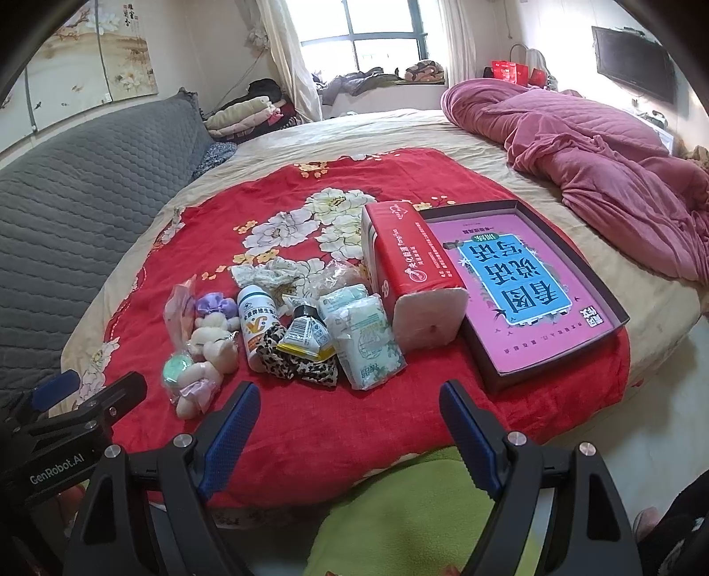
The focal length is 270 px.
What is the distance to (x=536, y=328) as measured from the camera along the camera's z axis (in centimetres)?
26.4

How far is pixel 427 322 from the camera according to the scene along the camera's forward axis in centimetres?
25.5

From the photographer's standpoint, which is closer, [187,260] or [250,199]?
[187,260]

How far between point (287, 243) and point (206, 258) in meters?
0.186

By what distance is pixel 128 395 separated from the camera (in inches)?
4.21

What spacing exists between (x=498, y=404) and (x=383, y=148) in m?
0.881

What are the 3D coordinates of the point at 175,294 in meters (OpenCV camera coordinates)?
(-0.212, -0.018, 0.279)

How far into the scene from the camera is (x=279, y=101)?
6.177 ft

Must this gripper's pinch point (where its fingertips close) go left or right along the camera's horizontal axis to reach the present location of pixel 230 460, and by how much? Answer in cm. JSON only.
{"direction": "left", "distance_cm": 4.5}

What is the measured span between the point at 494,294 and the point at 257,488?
0.349 meters

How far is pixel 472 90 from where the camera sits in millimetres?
740

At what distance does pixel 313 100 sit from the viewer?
1.923 meters

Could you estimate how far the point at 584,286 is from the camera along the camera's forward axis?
11.25 inches

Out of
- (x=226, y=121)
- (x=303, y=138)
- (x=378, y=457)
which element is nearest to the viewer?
(x=378, y=457)

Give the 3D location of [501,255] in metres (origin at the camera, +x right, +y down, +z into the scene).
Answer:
(0.223, -0.081, 0.355)

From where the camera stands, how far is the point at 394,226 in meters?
0.299

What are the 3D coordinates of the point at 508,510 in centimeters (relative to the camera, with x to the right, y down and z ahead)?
(4.0, 5.1, 4.6)

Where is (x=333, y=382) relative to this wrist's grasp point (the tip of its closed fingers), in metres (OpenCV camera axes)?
(-0.017, 0.031, 0.118)

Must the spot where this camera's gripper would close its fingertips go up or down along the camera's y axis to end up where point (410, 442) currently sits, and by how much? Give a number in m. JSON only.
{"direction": "down", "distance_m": 0.072}

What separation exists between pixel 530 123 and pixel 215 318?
0.933 meters

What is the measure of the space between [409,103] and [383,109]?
307 millimetres

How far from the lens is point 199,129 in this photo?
1.294 metres

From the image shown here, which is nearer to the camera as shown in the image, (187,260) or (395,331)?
(395,331)

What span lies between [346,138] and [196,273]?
0.938 m

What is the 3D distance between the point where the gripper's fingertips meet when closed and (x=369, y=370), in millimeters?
109

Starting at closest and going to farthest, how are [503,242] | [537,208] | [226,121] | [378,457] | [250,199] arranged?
[378,457] < [503,242] < [537,208] < [250,199] < [226,121]

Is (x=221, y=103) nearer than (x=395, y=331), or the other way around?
(x=395, y=331)
